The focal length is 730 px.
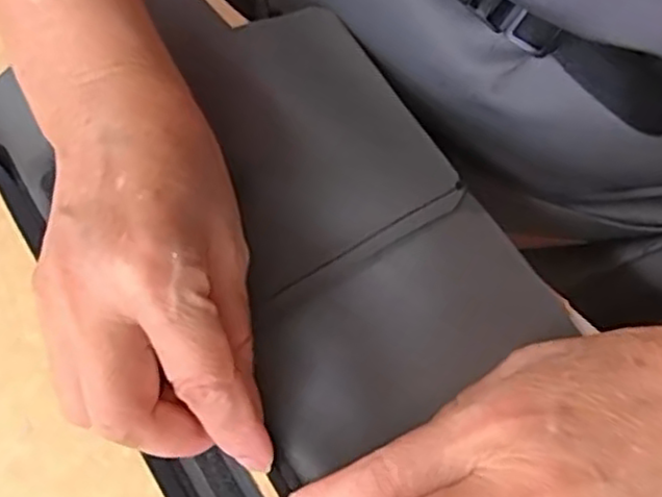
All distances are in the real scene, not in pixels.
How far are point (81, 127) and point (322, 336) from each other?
115 mm

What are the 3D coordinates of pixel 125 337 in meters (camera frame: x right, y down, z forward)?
(-0.064, 0.028, 0.225)

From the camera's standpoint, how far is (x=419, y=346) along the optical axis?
283mm

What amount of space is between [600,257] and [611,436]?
20.4 centimetres

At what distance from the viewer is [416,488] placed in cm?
22.7

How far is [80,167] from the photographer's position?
0.24 meters

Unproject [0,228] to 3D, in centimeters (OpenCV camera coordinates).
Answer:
(-13.4, -0.7, 29.2)

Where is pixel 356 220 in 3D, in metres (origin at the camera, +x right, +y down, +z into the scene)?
(0.010, -0.011, 0.296)

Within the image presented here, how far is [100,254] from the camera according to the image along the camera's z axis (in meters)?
0.22

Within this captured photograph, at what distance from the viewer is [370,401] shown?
0.903 ft

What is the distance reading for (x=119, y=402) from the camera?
0.730 ft

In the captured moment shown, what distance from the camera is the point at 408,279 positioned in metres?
0.29

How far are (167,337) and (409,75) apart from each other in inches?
6.66

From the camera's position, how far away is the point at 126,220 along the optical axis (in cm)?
22.1

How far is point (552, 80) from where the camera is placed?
304 millimetres
